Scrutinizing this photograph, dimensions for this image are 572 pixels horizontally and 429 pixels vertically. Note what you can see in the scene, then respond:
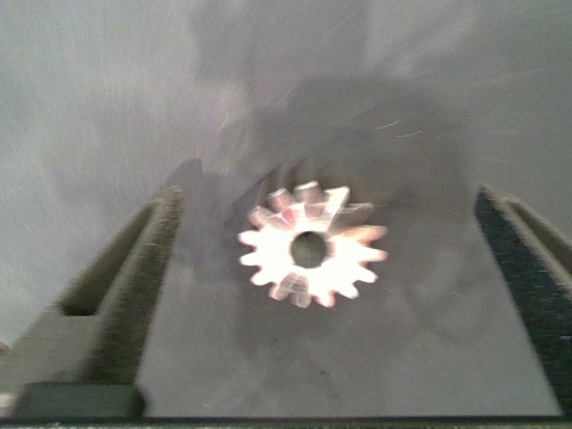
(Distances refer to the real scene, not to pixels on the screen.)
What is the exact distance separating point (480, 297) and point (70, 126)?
18.6 centimetres

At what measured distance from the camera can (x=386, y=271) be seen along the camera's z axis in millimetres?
169

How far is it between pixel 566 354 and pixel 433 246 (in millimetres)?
84

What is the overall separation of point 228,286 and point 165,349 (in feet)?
0.17

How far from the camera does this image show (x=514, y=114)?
0.14m

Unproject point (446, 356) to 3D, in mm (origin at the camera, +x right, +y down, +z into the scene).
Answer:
(79, 71, 190)

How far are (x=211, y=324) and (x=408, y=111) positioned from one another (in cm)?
13.0

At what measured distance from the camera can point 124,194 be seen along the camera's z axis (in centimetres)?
15.9

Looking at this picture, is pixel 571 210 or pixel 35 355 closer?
pixel 35 355

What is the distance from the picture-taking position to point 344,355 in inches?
7.57

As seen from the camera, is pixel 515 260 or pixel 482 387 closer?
pixel 515 260

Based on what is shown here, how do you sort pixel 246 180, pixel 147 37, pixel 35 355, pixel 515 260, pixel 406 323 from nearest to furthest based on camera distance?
pixel 35 355, pixel 515 260, pixel 147 37, pixel 246 180, pixel 406 323

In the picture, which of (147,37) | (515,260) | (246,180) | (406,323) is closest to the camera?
(515,260)

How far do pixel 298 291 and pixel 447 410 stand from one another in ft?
0.43

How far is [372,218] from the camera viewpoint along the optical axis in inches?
6.21

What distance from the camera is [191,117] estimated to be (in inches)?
5.65

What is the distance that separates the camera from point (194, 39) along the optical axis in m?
0.13

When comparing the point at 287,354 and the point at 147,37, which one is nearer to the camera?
the point at 147,37

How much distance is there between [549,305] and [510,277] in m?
0.02

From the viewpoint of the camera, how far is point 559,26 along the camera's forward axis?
0.409ft

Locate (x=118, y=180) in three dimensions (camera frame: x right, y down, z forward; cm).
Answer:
(-6.7, -1.4, 15.6)

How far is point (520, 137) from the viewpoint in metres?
0.14

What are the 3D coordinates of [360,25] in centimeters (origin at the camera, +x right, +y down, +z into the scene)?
(2.5, -6.3, 12.8)
